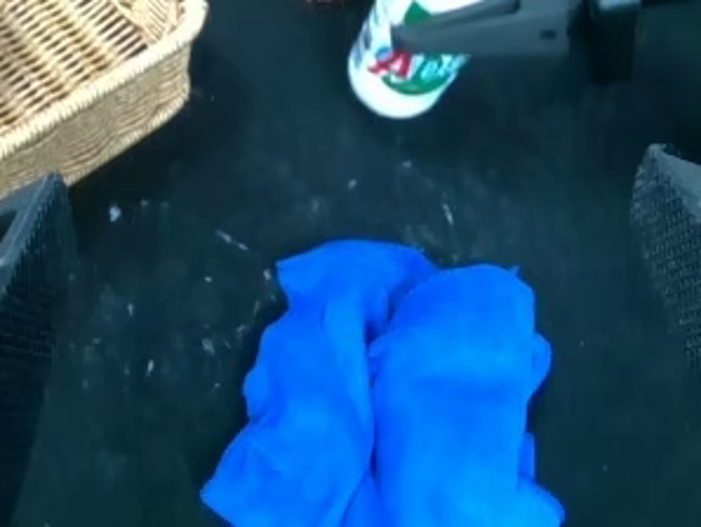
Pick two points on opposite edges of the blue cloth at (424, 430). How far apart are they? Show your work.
True span ≈ 12.9 cm
Edges: (246, 392), (536, 455)
Apparent span = √((536 − 246)² + (455 − 392)²) = 297 px
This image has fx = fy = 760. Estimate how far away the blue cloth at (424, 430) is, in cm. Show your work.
Distance from the camera = focal length × true span ÷ apparent span = 760 × 12.9 ÷ 297 = 33.0 cm
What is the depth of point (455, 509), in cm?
30.2
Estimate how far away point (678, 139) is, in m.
0.474
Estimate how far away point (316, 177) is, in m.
0.410
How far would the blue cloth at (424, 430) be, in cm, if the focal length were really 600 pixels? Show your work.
Distance from the camera = focal length × true span ÷ apparent span = 600 × 12.9 ÷ 297 = 26.1 cm
